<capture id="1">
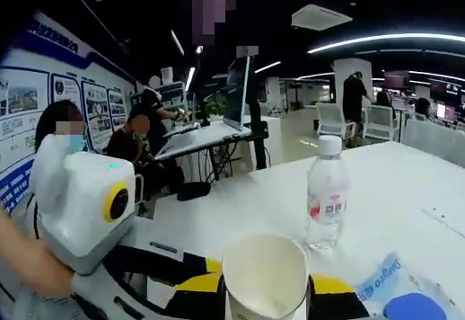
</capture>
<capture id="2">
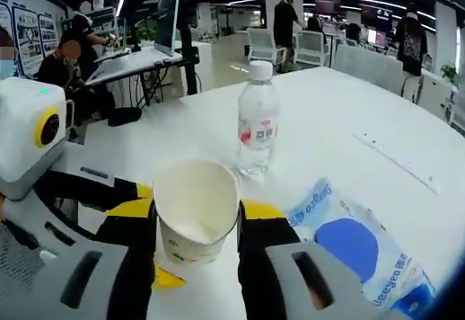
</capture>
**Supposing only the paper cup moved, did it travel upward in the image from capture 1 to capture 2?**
yes

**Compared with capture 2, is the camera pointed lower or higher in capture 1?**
higher

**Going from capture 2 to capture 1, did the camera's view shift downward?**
no

